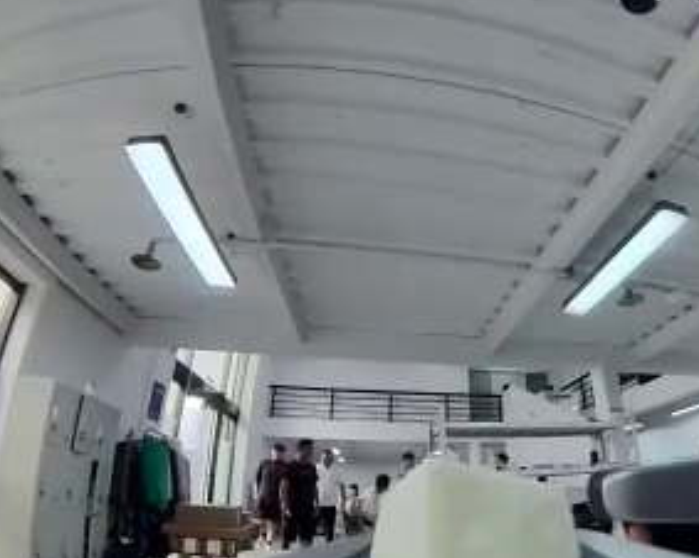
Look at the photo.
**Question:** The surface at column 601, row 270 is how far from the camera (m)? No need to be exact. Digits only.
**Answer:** 2.0

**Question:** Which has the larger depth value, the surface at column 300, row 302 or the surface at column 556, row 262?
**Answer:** surface at column 300, row 302

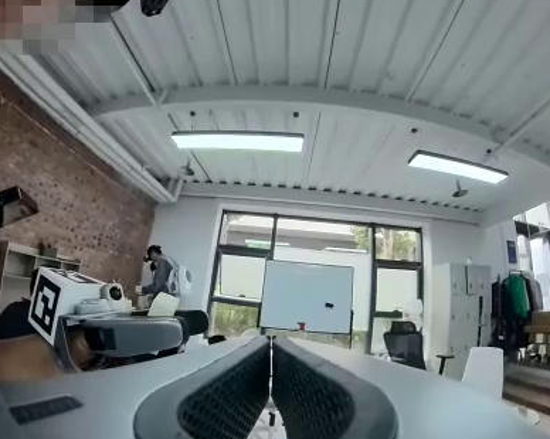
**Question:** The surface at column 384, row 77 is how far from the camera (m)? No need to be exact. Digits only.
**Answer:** 1.4

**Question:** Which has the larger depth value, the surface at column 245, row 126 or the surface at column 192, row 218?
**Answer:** surface at column 192, row 218

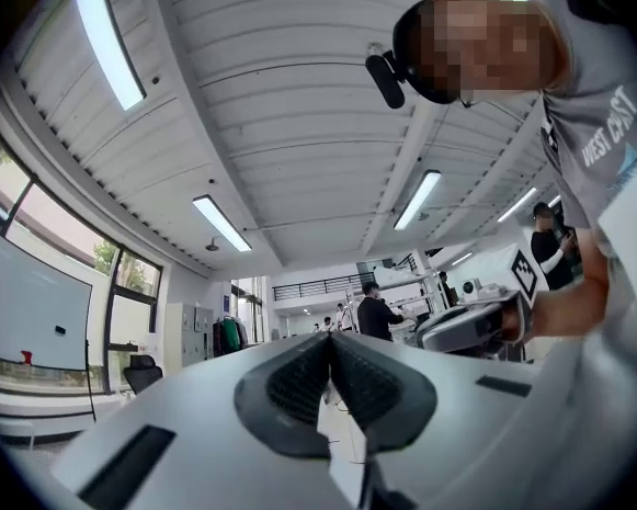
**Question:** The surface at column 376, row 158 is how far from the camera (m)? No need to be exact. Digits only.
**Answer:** 1.7

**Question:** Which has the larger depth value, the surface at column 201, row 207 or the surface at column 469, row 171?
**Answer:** surface at column 469, row 171

